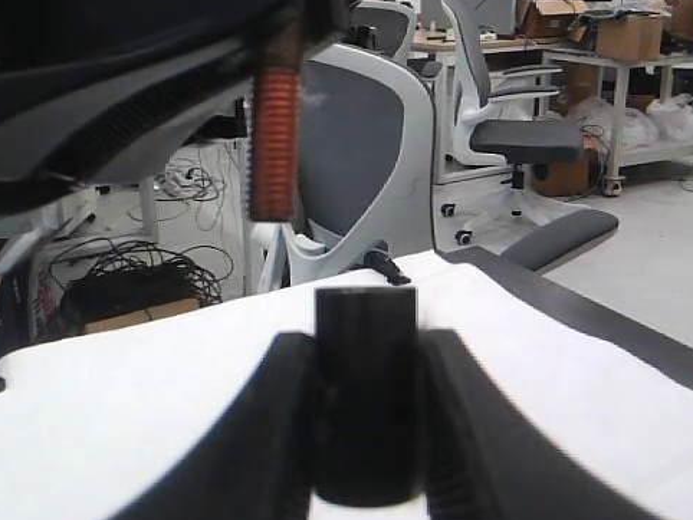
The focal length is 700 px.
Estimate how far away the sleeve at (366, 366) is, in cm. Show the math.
Actual size ~ 3.2 cm
Edges: (366, 288), (366, 507)
Size in the image = 507 - 288 = 219 px
Distance from the camera = focal length * actual size / size in the image = 700 * 3.2 / 219 = 10.2 cm
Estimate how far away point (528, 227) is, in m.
2.934
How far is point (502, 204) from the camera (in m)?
3.087
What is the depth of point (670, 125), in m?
3.547
